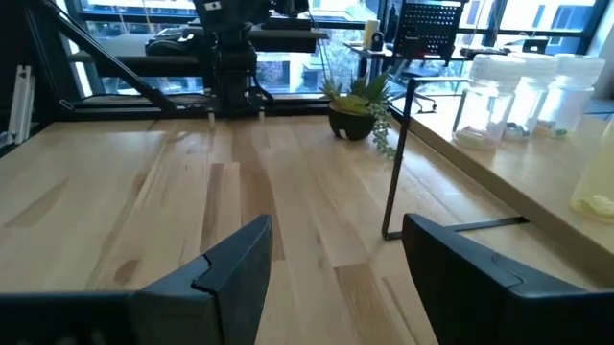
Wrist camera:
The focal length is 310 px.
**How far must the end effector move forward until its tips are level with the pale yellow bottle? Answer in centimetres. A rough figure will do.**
Around 6 cm forward.

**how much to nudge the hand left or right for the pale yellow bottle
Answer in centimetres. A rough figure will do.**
Probably 15 cm right.

